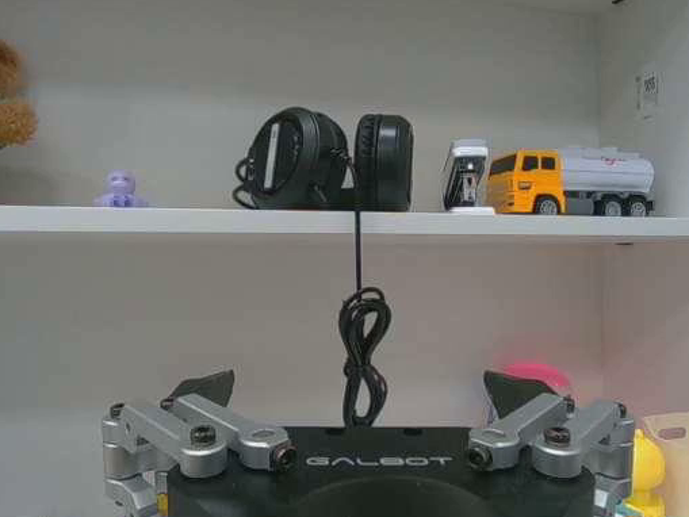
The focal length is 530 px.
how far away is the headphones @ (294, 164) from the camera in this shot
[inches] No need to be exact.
18 in
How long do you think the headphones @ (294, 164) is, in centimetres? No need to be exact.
15 cm
